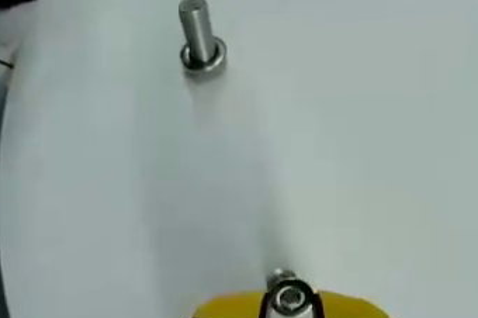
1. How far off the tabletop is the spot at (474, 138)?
It's 0 millimeters up.
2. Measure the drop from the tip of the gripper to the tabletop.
The tips are 53 millimeters up.
